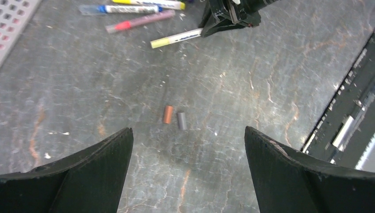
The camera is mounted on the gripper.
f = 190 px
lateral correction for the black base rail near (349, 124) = right
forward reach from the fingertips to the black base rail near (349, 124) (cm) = 13.3
